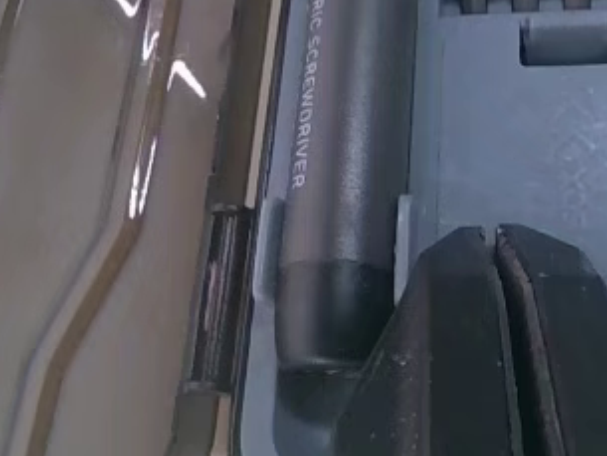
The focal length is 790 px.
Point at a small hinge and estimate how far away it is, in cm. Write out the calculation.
Location: (225, 289)
Opposite edges: (210, 390), (236, 208)
Span in pixels = √((236 − 210)² + (390 − 208)²) = 184 px
True span ≈ 2.7 cm
Distance from the camera = focal length × true span ÷ span in pixels = 790 × 2.7 ÷ 184 = 11.6 cm
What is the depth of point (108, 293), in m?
0.128
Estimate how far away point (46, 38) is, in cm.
14.8
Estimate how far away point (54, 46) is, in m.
0.147
